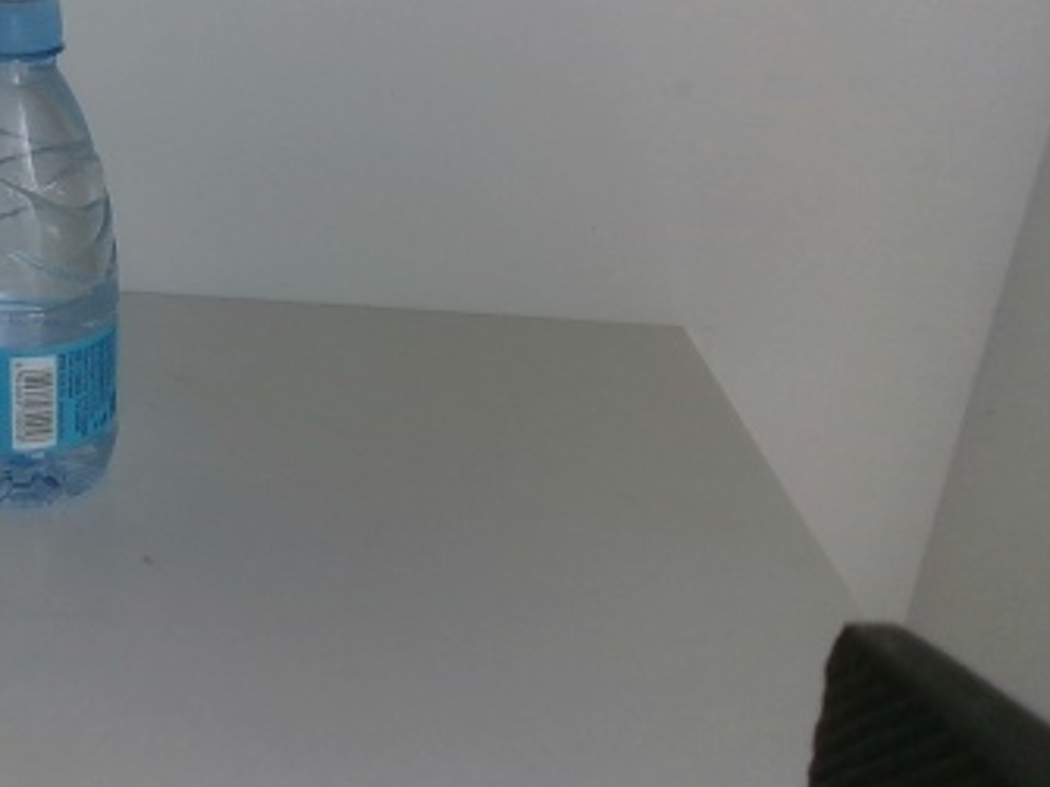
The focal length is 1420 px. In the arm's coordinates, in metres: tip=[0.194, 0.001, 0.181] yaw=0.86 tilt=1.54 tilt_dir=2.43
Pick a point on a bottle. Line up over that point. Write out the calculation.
Bottle: pixel (17, 255)
Going straight down, the gripper lands: below the picture
Gap right in the picture: about -0.100 m
Gap up in the picture: about 0.337 m
Picture right, in the arm's axes = (cos(yaw), sin(yaw)) = (cos(0.86), sin(0.86)) = (0.652, 0.758)
Picture up, in the arm's axes = (-sin(yaw), cos(yaw)) = (-0.758, 0.652)
Move = gap right * picture right + gap up * picture up = -0.100 * (0.652, 0.758) + 0.337 * (-0.758, 0.652) = (-0.321, 0.144) m
New position = tip + move = (0.194, 0.001) + (-0.321, 0.144) = (-0.127, 0.145) m
Distance to move = sqrt((-0.321)^2 + 0.144^2) = 0.352 m
Lined up before moving (within 0.02 m)? 0.352 >= 0.02, so no
